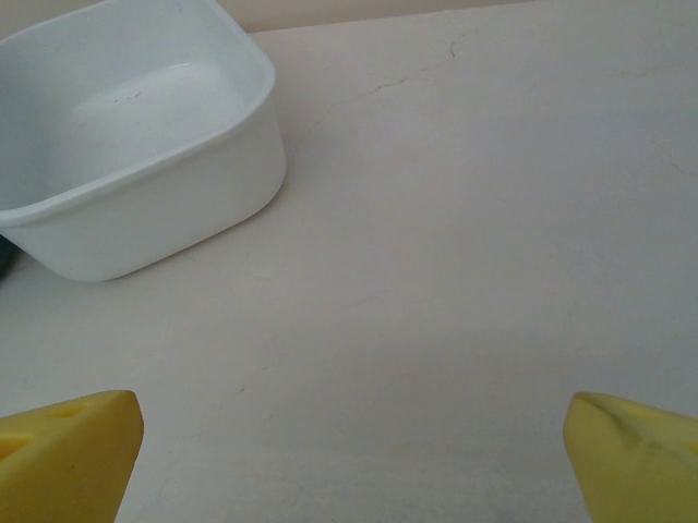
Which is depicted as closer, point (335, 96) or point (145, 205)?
point (145, 205)

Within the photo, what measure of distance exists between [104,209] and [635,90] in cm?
30.3

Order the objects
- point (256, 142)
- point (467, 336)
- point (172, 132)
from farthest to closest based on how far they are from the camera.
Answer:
point (172, 132), point (256, 142), point (467, 336)

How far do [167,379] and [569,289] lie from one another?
179 millimetres

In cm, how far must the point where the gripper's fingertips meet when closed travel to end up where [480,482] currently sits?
7.7

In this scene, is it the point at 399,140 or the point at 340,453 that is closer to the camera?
the point at 340,453

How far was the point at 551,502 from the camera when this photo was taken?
0.448ft

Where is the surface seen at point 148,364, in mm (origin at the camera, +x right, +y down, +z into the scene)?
(-89, 47, 193)

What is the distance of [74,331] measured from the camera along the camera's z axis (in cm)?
21.1

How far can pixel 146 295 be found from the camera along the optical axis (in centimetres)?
21.8

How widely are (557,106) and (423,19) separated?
0.168 meters

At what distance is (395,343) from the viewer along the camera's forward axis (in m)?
0.180

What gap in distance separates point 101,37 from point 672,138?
40.1 cm

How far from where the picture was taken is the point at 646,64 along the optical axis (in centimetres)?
27.6

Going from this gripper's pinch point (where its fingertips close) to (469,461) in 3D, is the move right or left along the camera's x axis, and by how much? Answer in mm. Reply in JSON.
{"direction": "right", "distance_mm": 41}

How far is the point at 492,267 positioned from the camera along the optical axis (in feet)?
0.644

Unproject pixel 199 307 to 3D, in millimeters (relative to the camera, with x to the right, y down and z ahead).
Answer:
(-72, 23, 208)

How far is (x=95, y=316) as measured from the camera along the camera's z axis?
21.5 centimetres

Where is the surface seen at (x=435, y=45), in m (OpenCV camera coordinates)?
(0.070, -0.170, 0.335)

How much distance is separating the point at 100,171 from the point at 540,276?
0.281 metres

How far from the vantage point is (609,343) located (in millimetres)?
165

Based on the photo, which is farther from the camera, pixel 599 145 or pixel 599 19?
pixel 599 19

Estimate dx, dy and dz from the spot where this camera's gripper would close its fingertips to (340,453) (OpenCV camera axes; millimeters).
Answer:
(-4, 37, 62)

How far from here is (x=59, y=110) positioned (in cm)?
33.7

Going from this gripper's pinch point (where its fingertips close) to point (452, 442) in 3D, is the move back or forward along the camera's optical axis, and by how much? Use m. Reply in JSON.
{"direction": "forward", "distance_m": 0.058}

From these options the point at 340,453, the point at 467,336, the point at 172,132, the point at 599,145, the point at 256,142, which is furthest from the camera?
the point at 172,132

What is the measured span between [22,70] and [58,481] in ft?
1.179
